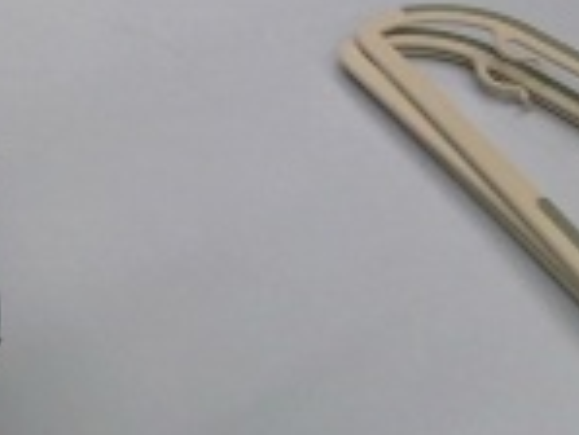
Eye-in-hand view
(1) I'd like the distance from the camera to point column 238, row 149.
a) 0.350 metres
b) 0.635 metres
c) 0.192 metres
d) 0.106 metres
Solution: a
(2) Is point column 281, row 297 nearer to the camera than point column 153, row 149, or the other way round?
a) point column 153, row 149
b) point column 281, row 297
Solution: b
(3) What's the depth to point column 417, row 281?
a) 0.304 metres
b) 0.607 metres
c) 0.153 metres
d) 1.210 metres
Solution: a
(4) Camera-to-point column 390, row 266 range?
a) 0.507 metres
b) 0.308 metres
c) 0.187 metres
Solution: b
